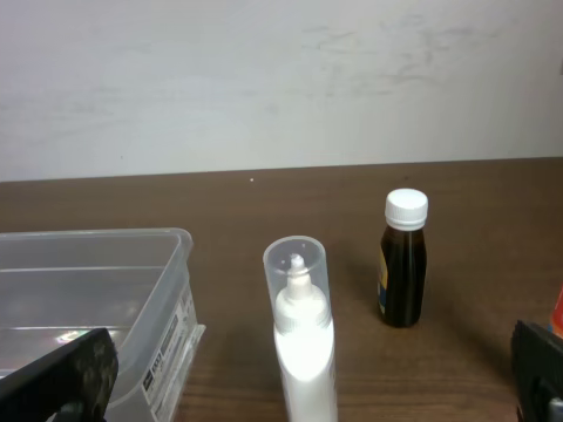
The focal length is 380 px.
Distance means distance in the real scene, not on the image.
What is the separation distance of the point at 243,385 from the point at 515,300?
244 millimetres

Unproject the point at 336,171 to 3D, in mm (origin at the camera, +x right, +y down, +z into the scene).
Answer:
(87, -63, 604)

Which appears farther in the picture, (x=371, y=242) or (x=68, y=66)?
(x=68, y=66)

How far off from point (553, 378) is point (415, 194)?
8.71 inches

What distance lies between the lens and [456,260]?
383mm

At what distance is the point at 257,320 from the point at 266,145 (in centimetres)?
34.9

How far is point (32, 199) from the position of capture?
2.036 ft

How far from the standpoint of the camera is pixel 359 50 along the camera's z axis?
1.771ft

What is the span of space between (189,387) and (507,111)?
0.566 m

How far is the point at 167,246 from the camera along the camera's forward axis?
0.293 meters

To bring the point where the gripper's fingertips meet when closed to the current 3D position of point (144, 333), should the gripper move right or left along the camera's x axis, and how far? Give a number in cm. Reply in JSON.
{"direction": "left", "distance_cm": 8.1}

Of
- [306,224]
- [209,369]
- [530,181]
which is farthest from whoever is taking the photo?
[530,181]

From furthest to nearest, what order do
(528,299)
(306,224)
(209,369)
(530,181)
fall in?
1. (530,181)
2. (306,224)
3. (528,299)
4. (209,369)

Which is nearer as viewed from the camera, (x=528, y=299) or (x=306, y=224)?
(x=528, y=299)

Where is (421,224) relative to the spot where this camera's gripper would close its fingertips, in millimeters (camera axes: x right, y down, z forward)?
(99, -25, 179)

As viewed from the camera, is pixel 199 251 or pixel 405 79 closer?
pixel 199 251

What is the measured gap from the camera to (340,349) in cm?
30.1

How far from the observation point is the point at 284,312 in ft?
0.603

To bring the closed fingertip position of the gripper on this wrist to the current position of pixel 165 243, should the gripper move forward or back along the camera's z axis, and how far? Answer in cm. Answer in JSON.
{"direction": "forward", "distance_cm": 19.7}

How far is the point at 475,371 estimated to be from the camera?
0.271 m

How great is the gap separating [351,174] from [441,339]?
33.5cm

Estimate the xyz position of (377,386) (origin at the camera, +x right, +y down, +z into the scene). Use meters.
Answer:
(0.069, 0.126, 0.270)

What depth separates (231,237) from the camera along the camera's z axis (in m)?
0.465

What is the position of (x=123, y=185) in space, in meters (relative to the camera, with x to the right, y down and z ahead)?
(-0.258, -0.041, 0.634)

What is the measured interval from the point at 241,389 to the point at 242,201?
306mm

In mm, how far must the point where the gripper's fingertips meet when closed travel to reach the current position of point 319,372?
105

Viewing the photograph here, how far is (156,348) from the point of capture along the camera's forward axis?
0.233 meters
